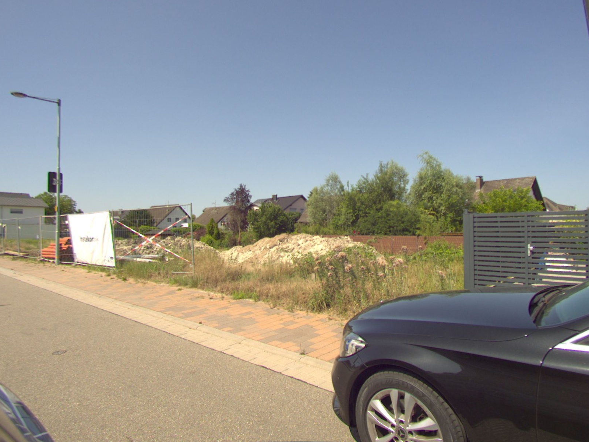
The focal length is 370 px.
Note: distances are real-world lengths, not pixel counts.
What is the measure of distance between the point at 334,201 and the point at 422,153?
11172 millimetres

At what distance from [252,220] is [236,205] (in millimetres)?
4946

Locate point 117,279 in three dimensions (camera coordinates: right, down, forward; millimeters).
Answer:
(-4998, 1597, 10545)

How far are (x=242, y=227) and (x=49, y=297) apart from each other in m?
47.7

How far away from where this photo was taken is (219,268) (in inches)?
362

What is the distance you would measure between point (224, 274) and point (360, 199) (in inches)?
1234

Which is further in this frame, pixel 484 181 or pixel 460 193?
pixel 484 181

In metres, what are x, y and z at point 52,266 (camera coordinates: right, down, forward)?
(-9.56, 1.73, 14.75)

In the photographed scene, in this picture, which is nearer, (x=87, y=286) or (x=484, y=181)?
(x=87, y=286)

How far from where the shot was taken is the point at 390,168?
45.4 metres

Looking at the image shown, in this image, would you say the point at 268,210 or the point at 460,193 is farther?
the point at 268,210

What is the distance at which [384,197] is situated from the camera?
130ft

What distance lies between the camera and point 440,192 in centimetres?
3674

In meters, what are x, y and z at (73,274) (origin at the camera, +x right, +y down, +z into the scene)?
(-7.09, 1.67, 11.96)

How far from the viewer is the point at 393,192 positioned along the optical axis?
131 ft

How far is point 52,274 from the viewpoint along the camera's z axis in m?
12.0

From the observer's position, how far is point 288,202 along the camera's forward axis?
78.9 meters

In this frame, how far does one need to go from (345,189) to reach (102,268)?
1349 inches

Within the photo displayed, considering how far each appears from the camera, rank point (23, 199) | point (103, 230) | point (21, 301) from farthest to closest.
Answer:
point (23, 199) > point (103, 230) > point (21, 301)

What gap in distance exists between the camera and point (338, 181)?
1722 inches

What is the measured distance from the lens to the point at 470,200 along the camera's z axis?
40.4 m

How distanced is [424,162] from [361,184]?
7085 millimetres

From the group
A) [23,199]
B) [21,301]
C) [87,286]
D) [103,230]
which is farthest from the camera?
[23,199]
